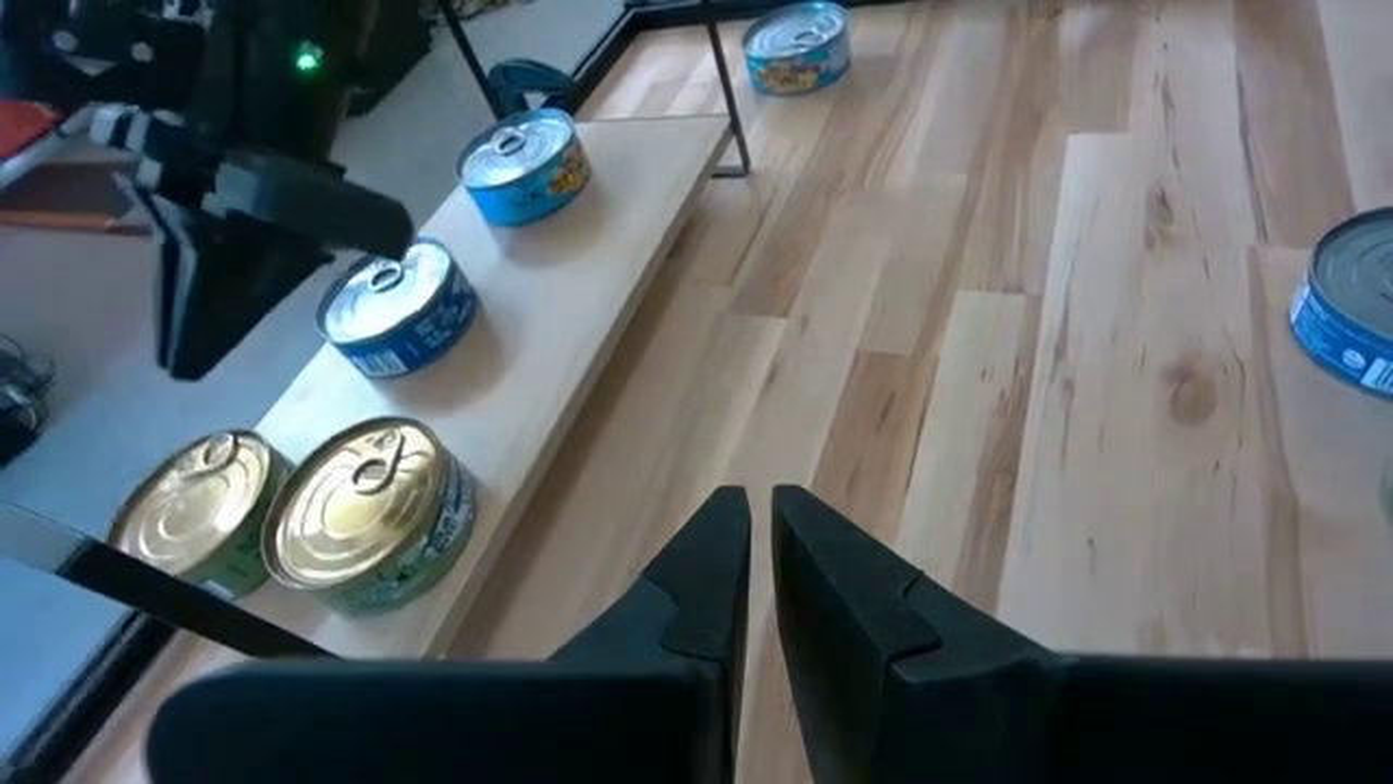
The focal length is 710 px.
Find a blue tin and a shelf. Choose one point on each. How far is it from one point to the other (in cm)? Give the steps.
Blue tin: pixel (401, 305), depth ≈ 38.6 cm
Shelf: pixel (553, 316), depth ≈ 39.8 cm
Difference across the image ≈ 8.2 cm
Depth difference = 39.8 - 38.6 = 1.2 cm
Distance = √(difference across the image² + depth difference²) = √(8.2² + 1.2²) = 8.3 cm
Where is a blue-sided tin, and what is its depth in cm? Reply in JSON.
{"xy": [1348, 305], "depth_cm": 28.0}
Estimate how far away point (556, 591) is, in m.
0.338
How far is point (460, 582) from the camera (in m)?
0.302
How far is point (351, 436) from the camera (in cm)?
33.1
